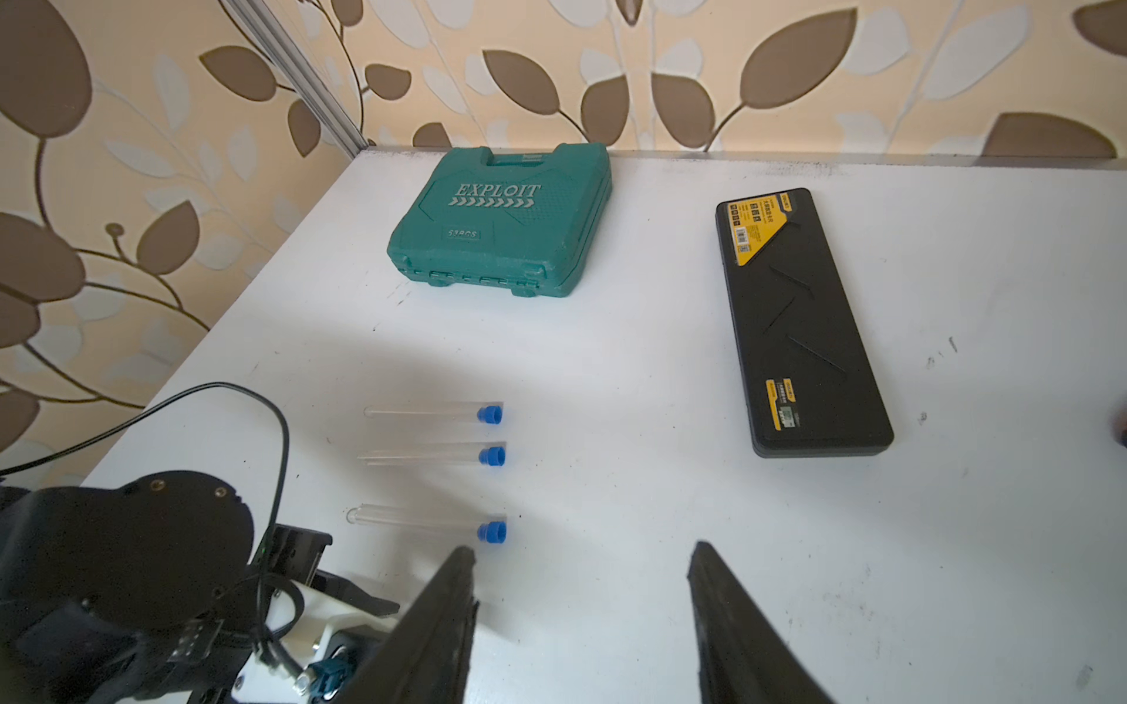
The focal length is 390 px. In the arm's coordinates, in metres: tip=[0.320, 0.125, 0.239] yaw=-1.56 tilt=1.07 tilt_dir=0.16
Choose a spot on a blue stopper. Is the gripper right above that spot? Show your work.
Blue stopper: at (492, 532)
Where the gripper would land: (659, 607)
Offset right in the image ≈ -0.133 m
Offset up in the image ≈ 0.049 m
Image right, in the arm's axes = (cos(yaw), sin(yaw)) = (cos(-1.56), sin(-1.56)) = (0.011, -1.000)
Image up, in the arm's axes = (-sin(yaw), cos(yaw)) = (1.000, 0.011)
Move = offset right · image right + offset up · image up = -0.133 · (0.011, -1.000) + 0.049 · (1.000, 0.011) = (0.048, 0.134) m
New position = tip + move = (0.320, 0.125) + (0.048, 0.134) = (0.368, 0.259) m
Distance to move = √(0.048² + 0.134²) = 0.142 m
Lined up (within 0.02 m)? 0.142 ≥ 0.02, so no
